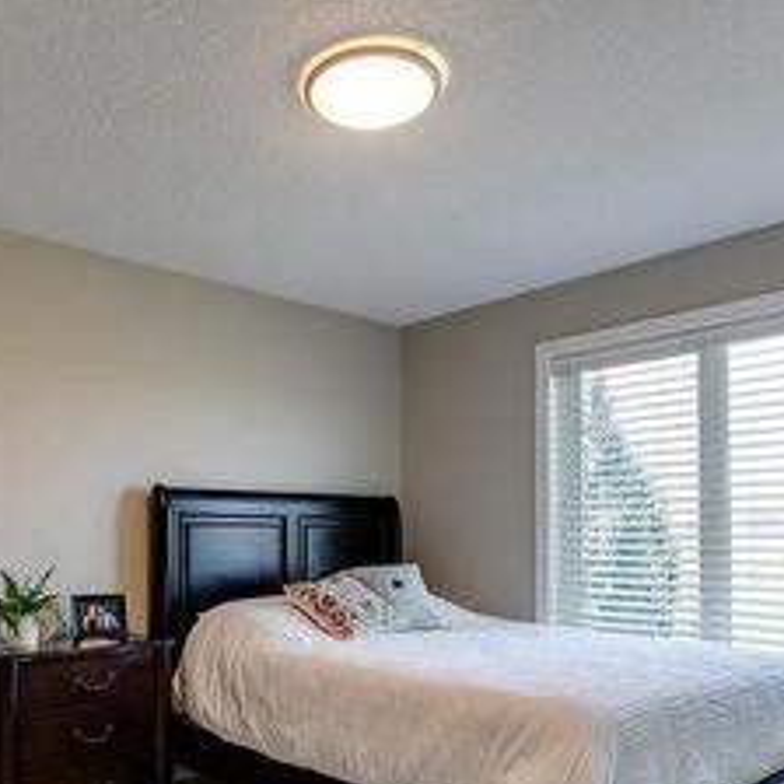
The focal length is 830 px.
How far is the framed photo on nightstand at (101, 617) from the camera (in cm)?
329.1
